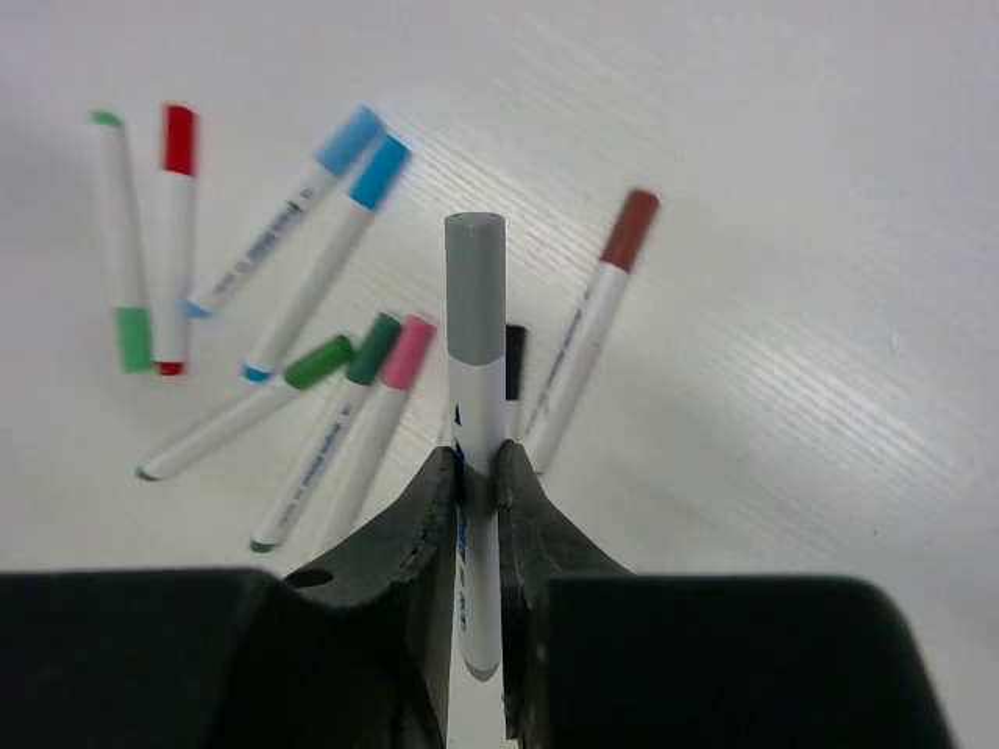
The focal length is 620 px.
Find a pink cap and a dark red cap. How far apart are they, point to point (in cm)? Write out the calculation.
Pink cap: at (400, 373), depth ≈ 25.5 cm
Dark red cap: at (640, 206), depth ≈ 23.2 cm
Gap across the image ≈ 11.3 cm
Depth gap = 25.5 - 23.2 = 2.3 cm
Total distance = √(gap across the image² + depth gap²) = √(11.3² + 2.3²) = 11.5 cm
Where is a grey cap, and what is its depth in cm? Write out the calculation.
Position in the image: (473, 234)
Edge pixels: (475, 212), (475, 364)
Apparent span = 364 - 212 = 152 px
Physical span ≈ 2.9 cm
Distance from the camera = focal length × physical span / apparent span = 620 × 2.9 / 152 = 11.8 cm
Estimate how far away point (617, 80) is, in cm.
23.4
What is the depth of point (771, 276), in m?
0.226
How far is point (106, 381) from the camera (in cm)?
29.5
